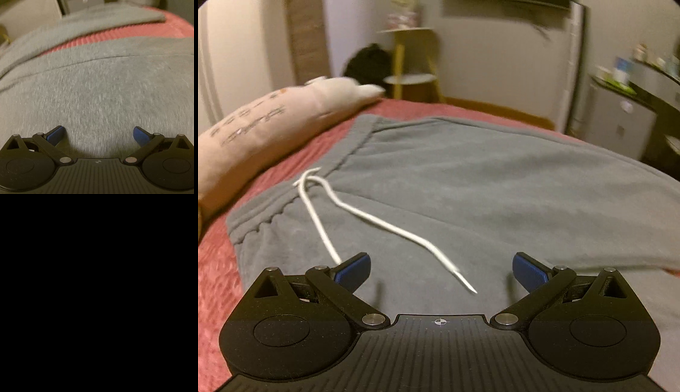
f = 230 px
1. What's the depth of the drawstring at [379, 223] in this frame, in millimetres? Just the number.
215
2. Give the depth of the grey pants at [469, 192] relative to the camera. In millimetres, please. Just the number.
252
3. Between the spot at pixel [331, 73] and the drawstring at [379, 223], what's the distance, in millimetres? Just the number.
2667
4. Which is the far one, the spot at pixel [579, 134] or the spot at pixel [361, 105]?
spot at pixel [579, 134]
5. Estimate the distance from the camera to the spot at pixel [628, 138]. In millimetres, please. Just the number.
990
6. Looking at this photo, is the spot at pixel [519, 293] or the spot at pixel [367, 99] farther from where the picture was taken?
spot at pixel [367, 99]
